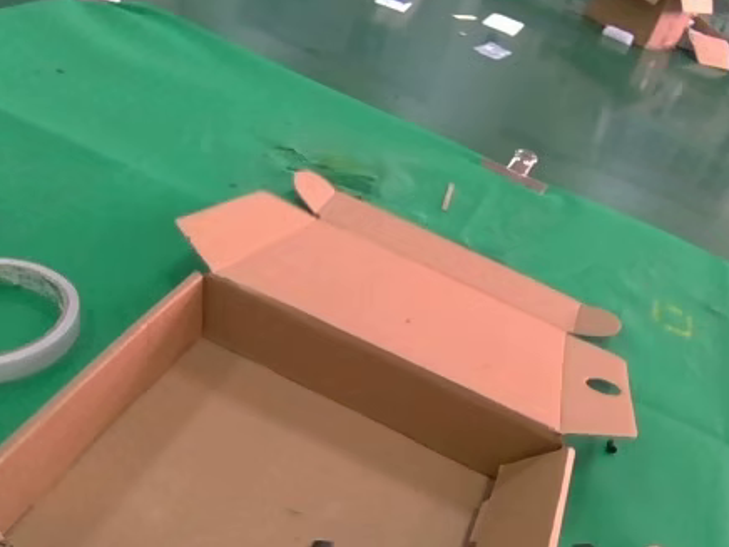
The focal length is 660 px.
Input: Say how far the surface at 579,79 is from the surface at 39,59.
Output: 131.2 in
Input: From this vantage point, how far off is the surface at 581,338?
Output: 20.7 in
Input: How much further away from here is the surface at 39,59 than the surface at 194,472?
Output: 12.4 in
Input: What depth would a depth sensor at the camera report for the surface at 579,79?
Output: 139.2 in
